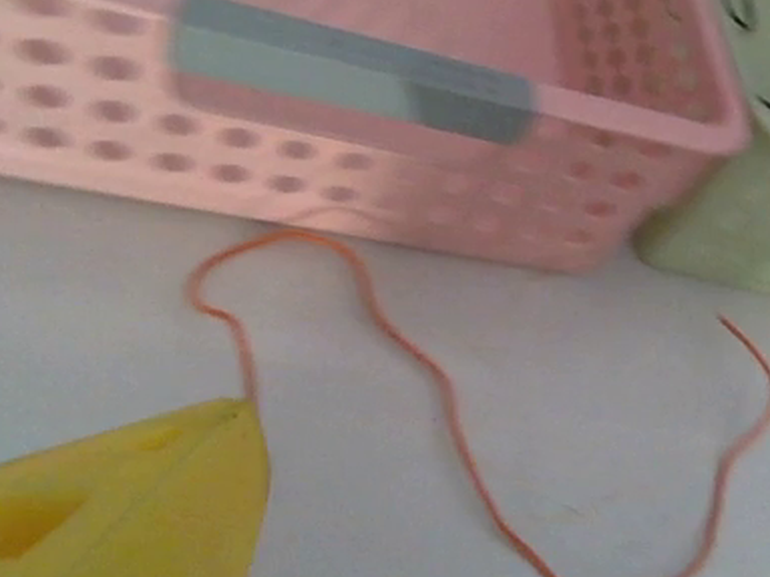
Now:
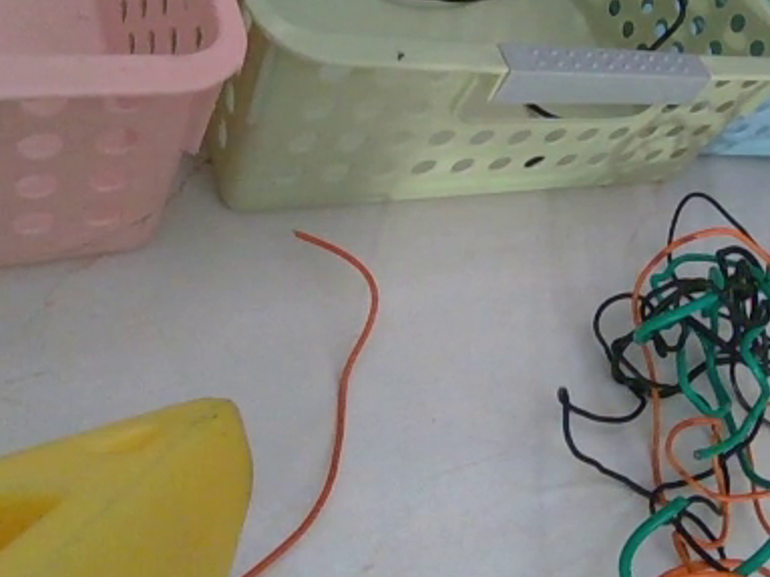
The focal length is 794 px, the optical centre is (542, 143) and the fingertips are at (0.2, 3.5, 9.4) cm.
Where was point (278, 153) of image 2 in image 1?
[706, 224]
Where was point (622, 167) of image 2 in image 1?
out of view
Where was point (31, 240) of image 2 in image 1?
[523, 244]
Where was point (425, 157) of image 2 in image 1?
out of view
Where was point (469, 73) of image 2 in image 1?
out of view
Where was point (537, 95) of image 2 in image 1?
out of view
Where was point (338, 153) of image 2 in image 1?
[753, 237]
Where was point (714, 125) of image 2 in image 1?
out of view
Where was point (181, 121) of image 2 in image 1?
[675, 177]
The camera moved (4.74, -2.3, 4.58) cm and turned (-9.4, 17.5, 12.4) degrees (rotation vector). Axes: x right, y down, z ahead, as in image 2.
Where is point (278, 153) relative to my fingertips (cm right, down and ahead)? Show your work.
Match in image 1: (706, 224)
Lens distortion: small
With the camera's turn undone = (706, 224) rotated by (9.4, -17.5, -12.4) degrees = (461, 83)
Disparity in x = 461 - 278 = 183 px
Pixels from centre = 461 - 542 = -81 px
Depth = (focal length × move right - pixels from centre × move ahead) / disparity = (794 × 4.74 - (-81) × 4.58) / 183 = (3763.56 - (-370.98)) / 183 = 4134.54 / 183 = 22.6 cm
Right of the camera = (x - centre x) × depth / focal length = (278 - 542) × 22.6 / 794 = -7.5 cm
Down from the camera = (y - centre y) × depth / focal length = (153 - 143) × 22.6 / 794 = 0.3 cm
Offset = (right, down, depth) - fingertips = (-7.5, 0.3, 22.6) - (0.2, 3.5, 9.4) = (-7.7, -3.2, 13.2) cm
If I closed now, would that point be between the fingertips? no
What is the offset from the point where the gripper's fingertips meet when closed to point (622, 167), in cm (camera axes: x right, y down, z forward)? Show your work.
Match in image 1: out of view, so can't triangulate
Depth by eye ≈ 31.5 cm
Right of the camera = (x - centre x) × depth / focal length = (622 - 542) × 31.5 / 794 = 3.2 cm
Down from the camera = (y - centre y) × depth / focal length = (167 - 143) × 31.5 / 794 = 1.0 cm
Offset = (right, down, depth) - fingertips = (3.2, 1.0, 31.5) - (0.2, 3.5, 9.4) = (3.0, -2.5, 22.1) cm
If I closed now, would that point be between the fingertips? no
